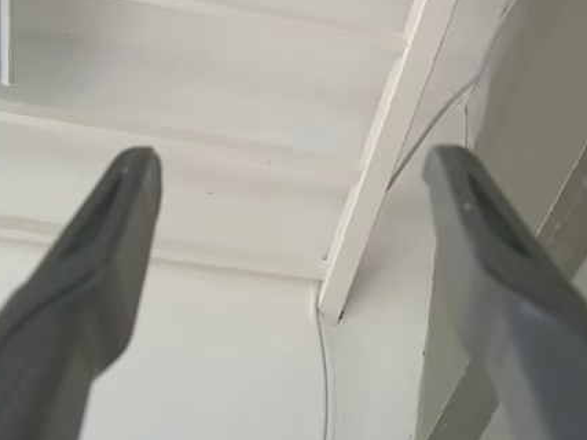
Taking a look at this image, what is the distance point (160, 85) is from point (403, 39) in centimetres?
43.7

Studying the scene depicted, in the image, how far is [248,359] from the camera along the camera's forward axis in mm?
1049

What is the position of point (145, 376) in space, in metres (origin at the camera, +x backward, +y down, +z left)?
(-1.017, 0.224, 0.215)

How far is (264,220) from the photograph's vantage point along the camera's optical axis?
1067mm

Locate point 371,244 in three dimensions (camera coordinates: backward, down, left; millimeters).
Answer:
(-1101, 36, -126)

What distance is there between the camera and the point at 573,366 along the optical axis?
0.075 meters

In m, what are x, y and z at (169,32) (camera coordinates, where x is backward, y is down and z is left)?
(-1.022, -0.293, 0.193)

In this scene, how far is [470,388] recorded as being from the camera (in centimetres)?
97.6

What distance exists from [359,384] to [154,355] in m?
0.313

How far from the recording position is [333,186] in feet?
3.575

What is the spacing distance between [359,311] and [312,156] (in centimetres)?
29.9

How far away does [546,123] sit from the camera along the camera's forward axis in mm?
812

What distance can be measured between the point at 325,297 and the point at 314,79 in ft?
1.129

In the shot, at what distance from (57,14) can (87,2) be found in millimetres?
53

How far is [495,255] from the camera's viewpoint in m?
0.089

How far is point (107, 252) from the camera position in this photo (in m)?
0.089

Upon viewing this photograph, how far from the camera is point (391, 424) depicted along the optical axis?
108.8 cm
